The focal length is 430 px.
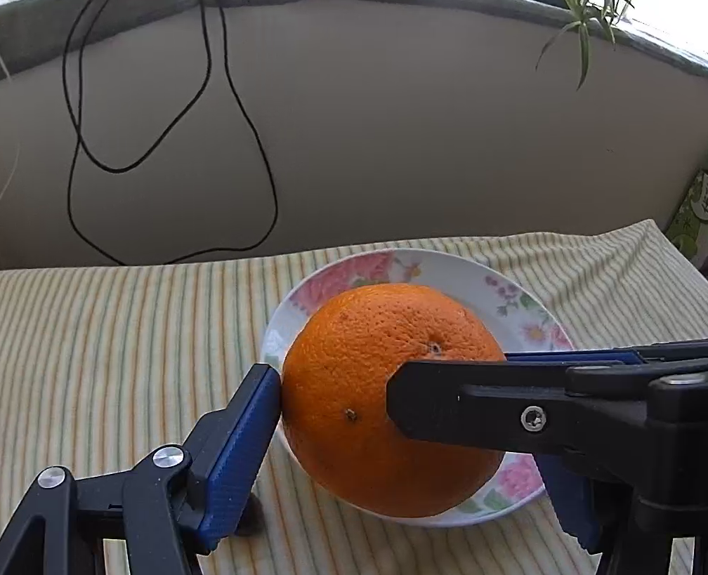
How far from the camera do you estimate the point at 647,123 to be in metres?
0.514

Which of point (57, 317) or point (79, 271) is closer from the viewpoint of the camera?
point (57, 317)

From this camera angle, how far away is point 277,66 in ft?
1.267

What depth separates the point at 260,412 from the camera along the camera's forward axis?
0.333 ft

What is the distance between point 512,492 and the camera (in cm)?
17.3

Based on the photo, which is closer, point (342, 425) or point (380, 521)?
point (342, 425)

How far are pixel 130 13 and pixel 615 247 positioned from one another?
0.512 meters

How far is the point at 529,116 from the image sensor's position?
48.0 cm

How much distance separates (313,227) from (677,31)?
1677 millimetres

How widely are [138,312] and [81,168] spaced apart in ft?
0.850

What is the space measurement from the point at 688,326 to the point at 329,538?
32.3cm

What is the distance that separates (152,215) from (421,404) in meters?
0.473

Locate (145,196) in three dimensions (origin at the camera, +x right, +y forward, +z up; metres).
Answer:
(-0.243, 0.451, 0.099)

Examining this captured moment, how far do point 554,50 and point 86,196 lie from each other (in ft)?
1.903

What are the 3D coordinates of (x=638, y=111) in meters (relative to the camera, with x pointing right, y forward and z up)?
(0.413, 0.495, 0.256)

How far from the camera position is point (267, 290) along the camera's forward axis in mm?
292

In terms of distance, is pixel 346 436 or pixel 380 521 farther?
pixel 380 521

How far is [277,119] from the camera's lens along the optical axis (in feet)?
1.404

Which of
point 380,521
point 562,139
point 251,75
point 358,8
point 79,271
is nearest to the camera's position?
point 380,521

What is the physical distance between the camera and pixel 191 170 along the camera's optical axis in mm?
444

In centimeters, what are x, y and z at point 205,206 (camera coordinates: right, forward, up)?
(-17.6, 48.1, 9.2)

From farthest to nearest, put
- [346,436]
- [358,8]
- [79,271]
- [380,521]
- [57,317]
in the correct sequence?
[358,8] → [79,271] → [57,317] → [380,521] → [346,436]

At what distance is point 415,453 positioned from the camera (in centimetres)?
9.8
